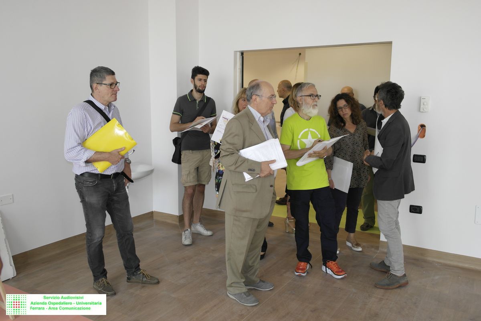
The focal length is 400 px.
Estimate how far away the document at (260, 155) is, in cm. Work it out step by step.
Edges: (243, 172), (284, 156)
Actual span ≈ 32.9 cm
Apparent span = √((284 − 243)² + (172 − 156)²) = 44 px
Distance from the camera = focal length × actual span ÷ apparent span = 400 × 32.9 ÷ 44 = 299.1 cm
